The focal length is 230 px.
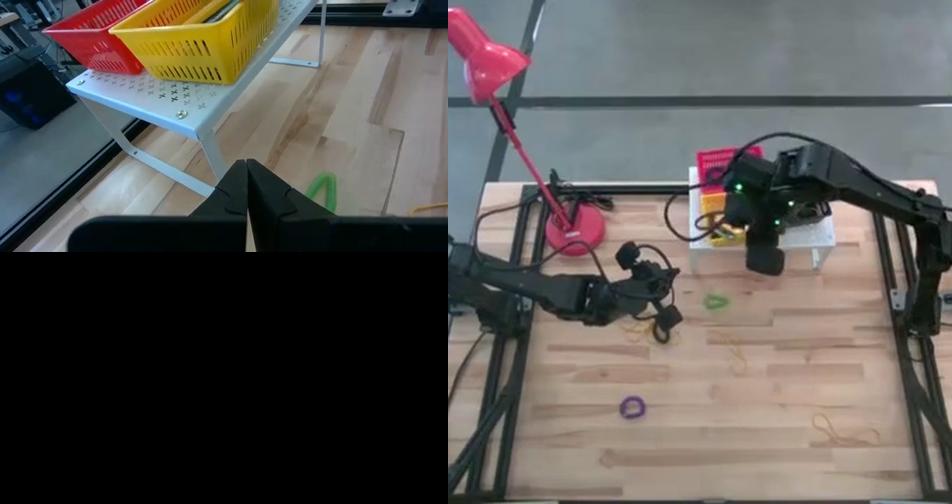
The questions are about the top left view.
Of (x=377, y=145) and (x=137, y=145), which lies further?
(x=137, y=145)

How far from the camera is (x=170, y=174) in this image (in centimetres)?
31.6

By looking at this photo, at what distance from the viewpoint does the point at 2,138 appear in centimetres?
219.0

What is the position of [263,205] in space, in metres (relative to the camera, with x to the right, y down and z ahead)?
(0.012, 0.025, 0.074)

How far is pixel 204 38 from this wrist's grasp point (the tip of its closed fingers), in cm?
9.4

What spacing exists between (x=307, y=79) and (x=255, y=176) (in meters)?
0.352

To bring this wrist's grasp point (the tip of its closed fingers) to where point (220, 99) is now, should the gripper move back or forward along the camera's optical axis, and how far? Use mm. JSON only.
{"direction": "forward", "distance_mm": 73}

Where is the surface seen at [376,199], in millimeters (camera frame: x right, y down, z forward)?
(155, 73, 231)

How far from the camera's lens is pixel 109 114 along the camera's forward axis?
33.2cm

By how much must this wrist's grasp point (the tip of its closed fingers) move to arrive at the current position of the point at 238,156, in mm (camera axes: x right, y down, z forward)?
(7, 19, 202)

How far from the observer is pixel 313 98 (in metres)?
0.359

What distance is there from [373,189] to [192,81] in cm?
21.8

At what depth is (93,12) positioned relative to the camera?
0.938 feet

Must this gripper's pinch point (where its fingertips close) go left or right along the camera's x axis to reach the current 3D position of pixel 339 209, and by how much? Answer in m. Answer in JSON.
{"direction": "right", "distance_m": 0.107}

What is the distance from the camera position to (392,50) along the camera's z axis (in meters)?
0.395

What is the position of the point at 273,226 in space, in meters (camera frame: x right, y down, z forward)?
(0.014, 0.028, 0.065)

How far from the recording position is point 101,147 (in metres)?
0.363

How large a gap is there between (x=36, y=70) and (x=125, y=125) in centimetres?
225.7

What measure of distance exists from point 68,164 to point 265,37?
6.384 ft

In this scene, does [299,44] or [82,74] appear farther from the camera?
[299,44]

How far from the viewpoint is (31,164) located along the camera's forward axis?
5.940 ft

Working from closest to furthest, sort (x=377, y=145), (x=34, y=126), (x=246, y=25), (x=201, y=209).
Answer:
(x=201, y=209), (x=246, y=25), (x=377, y=145), (x=34, y=126)

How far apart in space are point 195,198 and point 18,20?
2.908 metres

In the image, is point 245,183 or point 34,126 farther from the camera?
point 34,126

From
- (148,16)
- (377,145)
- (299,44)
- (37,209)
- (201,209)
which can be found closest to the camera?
(201,209)

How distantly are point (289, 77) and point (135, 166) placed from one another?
11.90 inches

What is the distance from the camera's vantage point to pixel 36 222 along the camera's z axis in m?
0.303
